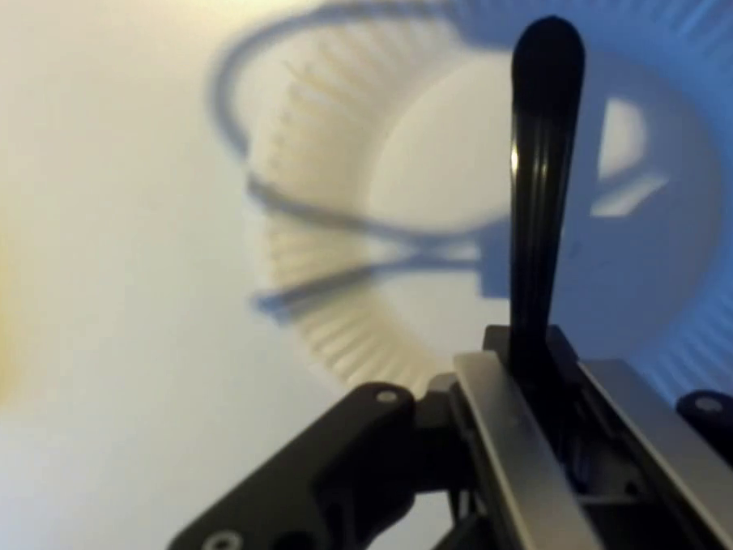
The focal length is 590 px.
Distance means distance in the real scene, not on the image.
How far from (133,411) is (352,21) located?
0.713 feet

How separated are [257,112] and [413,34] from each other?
6.5cm

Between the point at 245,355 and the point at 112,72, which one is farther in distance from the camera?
the point at 245,355

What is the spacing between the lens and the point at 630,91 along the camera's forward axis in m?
0.204

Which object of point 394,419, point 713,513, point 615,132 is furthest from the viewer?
point 615,132

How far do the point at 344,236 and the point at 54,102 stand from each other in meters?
0.120

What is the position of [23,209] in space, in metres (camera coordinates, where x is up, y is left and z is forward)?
(0.027, 0.143, 0.261)

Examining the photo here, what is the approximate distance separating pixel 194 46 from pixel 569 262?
0.165 meters

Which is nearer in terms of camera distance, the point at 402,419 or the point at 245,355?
the point at 402,419

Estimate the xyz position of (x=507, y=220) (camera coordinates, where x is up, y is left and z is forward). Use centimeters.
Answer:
(2.2, -5.7, 23.5)

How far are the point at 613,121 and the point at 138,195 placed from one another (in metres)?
0.188

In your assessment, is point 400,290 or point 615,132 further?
point 400,290

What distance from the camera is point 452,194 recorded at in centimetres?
23.3

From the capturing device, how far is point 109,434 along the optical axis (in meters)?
0.316

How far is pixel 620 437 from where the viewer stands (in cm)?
10.8

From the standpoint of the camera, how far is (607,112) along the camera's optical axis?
209mm

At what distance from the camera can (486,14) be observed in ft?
0.645

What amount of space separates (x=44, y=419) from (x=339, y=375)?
0.163 meters

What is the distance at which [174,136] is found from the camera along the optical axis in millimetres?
237

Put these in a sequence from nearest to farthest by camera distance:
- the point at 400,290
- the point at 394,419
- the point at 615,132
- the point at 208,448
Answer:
1. the point at 394,419
2. the point at 615,132
3. the point at 400,290
4. the point at 208,448

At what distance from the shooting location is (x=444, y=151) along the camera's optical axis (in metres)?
0.225

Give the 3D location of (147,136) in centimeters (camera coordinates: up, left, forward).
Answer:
(5.4, 8.4, 23.8)

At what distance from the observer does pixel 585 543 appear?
71 mm
